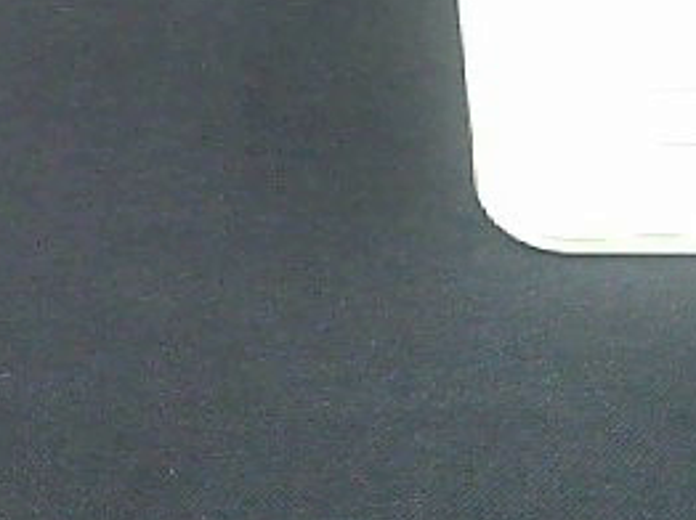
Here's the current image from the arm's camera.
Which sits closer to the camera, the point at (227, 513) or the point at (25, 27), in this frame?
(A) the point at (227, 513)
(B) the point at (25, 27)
A
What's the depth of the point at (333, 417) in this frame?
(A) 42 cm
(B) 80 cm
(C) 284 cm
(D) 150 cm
A
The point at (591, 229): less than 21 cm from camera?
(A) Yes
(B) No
B
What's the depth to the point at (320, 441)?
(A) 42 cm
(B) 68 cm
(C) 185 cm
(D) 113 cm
A
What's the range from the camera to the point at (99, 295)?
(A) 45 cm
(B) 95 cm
A
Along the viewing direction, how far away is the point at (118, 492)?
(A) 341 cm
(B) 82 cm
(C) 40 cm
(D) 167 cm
C
